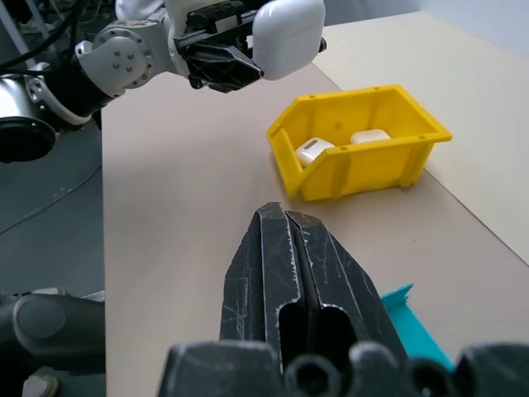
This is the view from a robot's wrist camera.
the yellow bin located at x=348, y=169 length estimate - 7.6 inches
